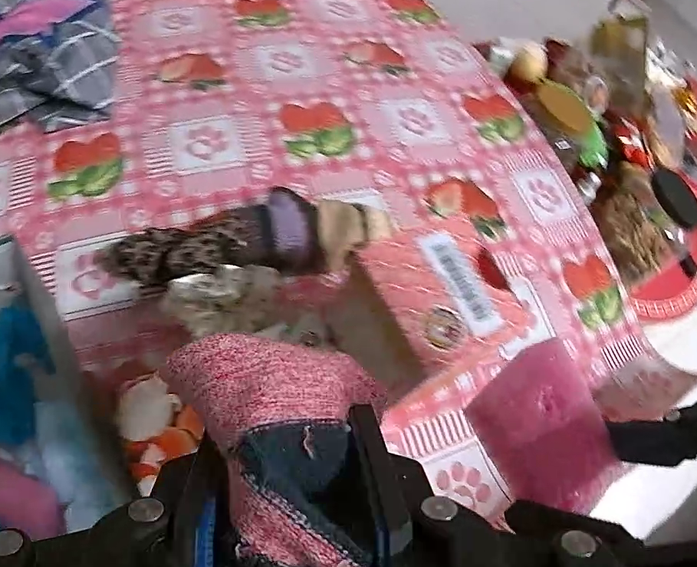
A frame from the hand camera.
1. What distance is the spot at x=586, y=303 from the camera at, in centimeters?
Depth: 47.4 cm.
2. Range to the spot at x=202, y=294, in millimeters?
That's 319 mm.
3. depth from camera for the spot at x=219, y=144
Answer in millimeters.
It's about 459 mm away.
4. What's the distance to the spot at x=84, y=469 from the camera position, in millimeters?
258 mm, roughly.
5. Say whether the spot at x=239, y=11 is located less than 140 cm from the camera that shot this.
Yep
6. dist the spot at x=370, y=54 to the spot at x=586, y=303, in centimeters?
I'd say 41.9 cm.
